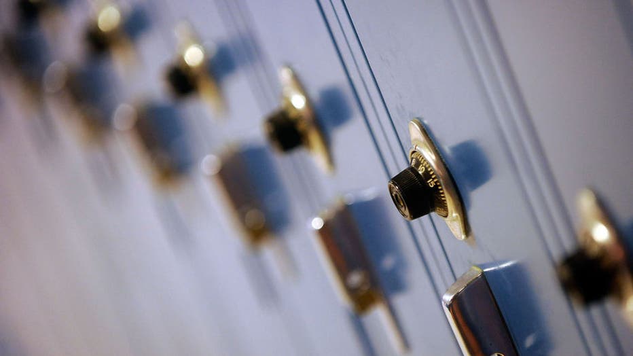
The camera sees the brass hardware @ (428, 185) at a depth of 23.2 inches.
At full length, the brass hardware @ (428, 185) measures close to 3.1 inches.
